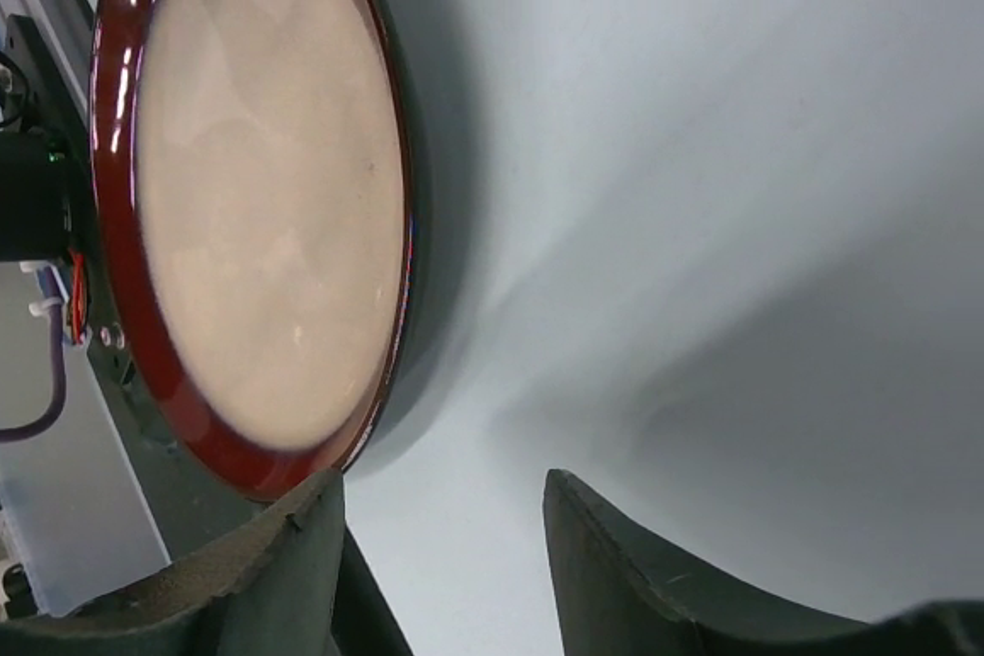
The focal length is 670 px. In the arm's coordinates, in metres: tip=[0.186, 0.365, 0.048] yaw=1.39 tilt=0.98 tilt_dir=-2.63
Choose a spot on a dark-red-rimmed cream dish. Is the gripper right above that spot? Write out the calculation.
Dark-red-rimmed cream dish: pixel (262, 235)
Spot straight below the gripper: (538, 453)
Offset right in the image ≈ -0.112 m
Offset up in the image ≈ 0.061 m
Image right, in the arm's axes = (cos(yaw), sin(yaw)) = (cos(1.39), sin(1.39)) = (0.180, 0.984)
Image up, in the arm's axes = (-sin(yaw), cos(yaw)) = (-0.984, 0.180)
Move = offset right × image right + offset up × image up = -0.112 × (0.180, 0.984) + 0.061 × (-0.984, 0.180) = (-0.080, -0.099) m
Goal = tip + move = (0.186, 0.365) + (-0.080, -0.099) = (0.106, 0.266) m
Distance to move = √((-0.080)² + (-0.099)²) = 0.127 m
Lined up (within 0.02 m)? 0.127 ≥ 0.02, so no
